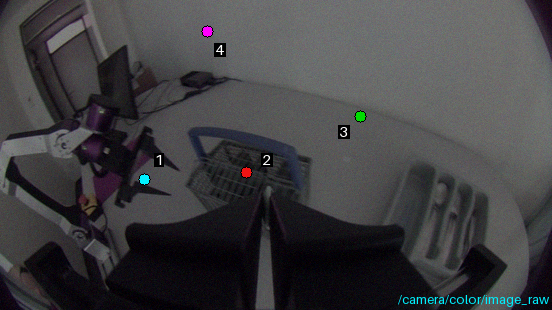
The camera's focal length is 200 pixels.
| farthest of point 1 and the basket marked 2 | point 1 |
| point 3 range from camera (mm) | 627 |
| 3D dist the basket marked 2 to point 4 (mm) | 944 |
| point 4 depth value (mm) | 929 |
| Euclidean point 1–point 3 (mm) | 783 |
